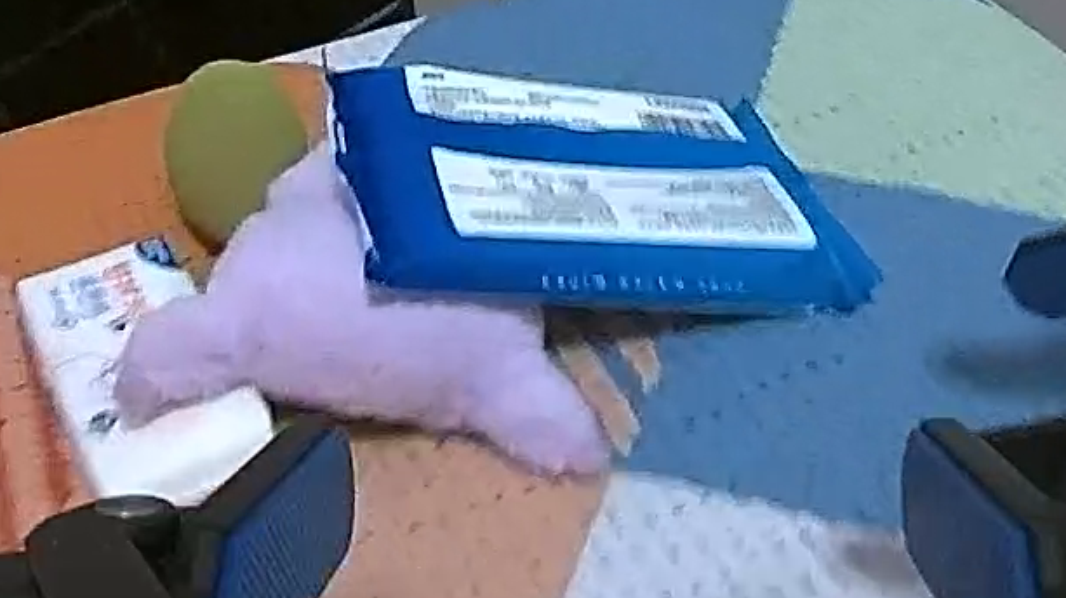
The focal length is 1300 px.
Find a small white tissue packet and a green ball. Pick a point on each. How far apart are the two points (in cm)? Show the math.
Small white tissue packet: pixel (178, 452), depth ≈ 25.9 cm
Green ball: pixel (237, 155), depth ≈ 33.5 cm
Gap in the image plane ≈ 6.2 cm
Depth gap = 33.5 − 25.9 = 7.6 cm
Straight-line distance = √(gap in the image plane² + depth gap²) = √(6.2² + 7.6²) = 9.8 cm
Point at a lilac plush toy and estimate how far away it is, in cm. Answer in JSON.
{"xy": [359, 355], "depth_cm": 26.9}
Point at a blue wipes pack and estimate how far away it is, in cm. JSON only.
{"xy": [602, 199], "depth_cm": 29.9}
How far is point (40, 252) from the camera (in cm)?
34.1
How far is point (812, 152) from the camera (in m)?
0.377
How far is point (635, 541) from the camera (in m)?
0.266
